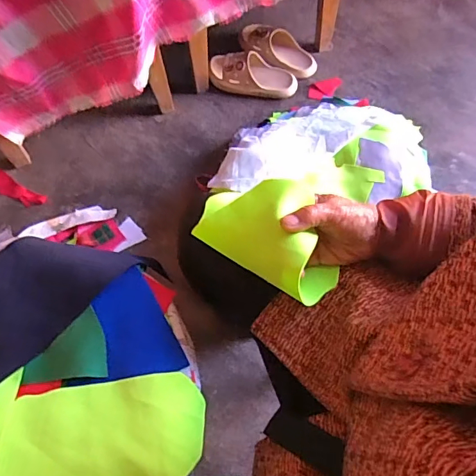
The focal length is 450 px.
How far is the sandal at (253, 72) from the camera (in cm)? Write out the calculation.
Opposite edges: (209, 71), (298, 81)
Real size ≈ 22.0 cm
Apparent size = √((298 − 209)² + (81 − 71)²) = 90 px
Depth = focal length × real size / apparent size = 450 × 22.0 / 90 = 110.0 cm
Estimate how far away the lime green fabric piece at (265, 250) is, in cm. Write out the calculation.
Opposite edges: (206, 199), (338, 278)
Real size ≈ 15.0 cm
Apparent size = √((338 − 206)² + (278 − 199)²) = 154 px
Depth = focal length × real size / apparent size = 450 × 15.0 / 154 = 43.8 cm
